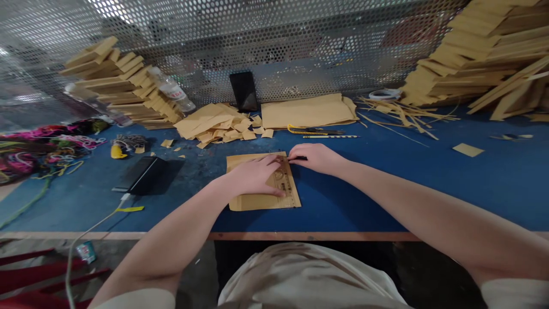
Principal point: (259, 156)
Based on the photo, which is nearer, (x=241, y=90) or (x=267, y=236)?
(x=267, y=236)

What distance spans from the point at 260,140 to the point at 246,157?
0.104 metres

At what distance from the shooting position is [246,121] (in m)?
0.479

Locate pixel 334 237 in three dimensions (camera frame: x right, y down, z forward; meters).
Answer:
(0.136, 0.195, 0.246)

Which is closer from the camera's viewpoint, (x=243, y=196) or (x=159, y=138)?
(x=243, y=196)

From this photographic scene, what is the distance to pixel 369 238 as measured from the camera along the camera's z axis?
0.780ft

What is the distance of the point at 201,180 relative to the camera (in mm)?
365

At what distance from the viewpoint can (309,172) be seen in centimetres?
31.7

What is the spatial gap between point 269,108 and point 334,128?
10.07 inches

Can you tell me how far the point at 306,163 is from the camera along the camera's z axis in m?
0.315

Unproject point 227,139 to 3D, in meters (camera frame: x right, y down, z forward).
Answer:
(-0.104, -0.075, 0.453)

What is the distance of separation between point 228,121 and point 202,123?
96mm

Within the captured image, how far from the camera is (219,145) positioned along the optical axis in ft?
1.462

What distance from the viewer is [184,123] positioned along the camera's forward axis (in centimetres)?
48.9

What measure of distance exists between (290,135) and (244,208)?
0.298 m

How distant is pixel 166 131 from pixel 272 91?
51.1cm

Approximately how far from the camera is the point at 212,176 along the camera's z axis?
1.215ft

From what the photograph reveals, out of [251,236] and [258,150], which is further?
[258,150]

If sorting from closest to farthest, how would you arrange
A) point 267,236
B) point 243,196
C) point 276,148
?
point 267,236 < point 243,196 < point 276,148

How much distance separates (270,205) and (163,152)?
42.0 cm

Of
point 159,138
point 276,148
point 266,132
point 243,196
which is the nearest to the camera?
point 243,196

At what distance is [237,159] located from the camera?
374 millimetres

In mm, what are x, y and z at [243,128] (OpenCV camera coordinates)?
(-53, -125, 461)
